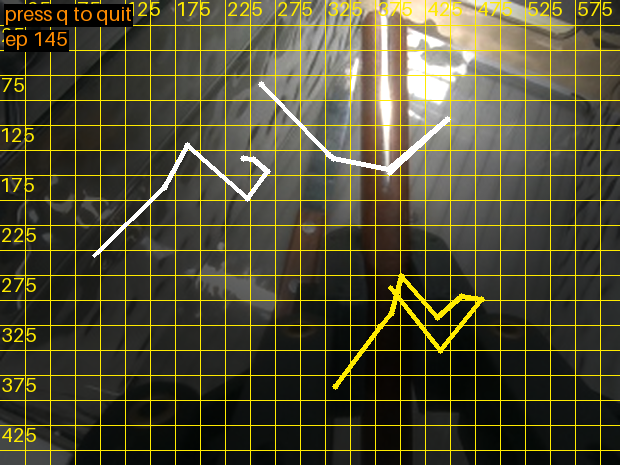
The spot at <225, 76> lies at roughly fourteen centimetres from the camera.
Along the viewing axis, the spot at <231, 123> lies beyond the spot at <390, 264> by seven centimetres.
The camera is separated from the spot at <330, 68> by twenty-three centimetres.
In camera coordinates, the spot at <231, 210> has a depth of nineteen centimetres.
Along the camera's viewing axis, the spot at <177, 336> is eighteen centimetres out.
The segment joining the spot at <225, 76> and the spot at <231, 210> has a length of six centimetres.
